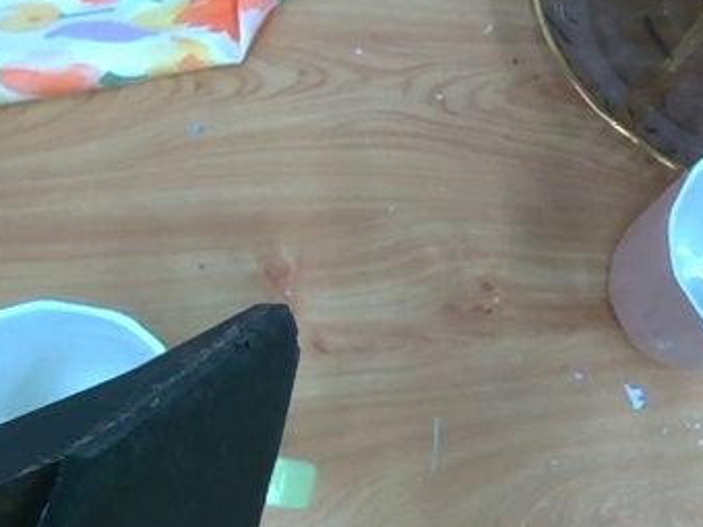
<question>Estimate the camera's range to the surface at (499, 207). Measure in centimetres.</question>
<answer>41.5 cm.</answer>
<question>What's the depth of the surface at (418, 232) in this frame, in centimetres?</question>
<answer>41.2 cm.</answer>
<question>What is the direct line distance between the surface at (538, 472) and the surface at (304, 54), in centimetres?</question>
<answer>22.0 cm.</answer>
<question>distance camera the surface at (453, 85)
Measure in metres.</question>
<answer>0.427 m.</answer>
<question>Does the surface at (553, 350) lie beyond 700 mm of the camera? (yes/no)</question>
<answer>No.</answer>
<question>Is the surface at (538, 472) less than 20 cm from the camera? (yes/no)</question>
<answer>No.</answer>
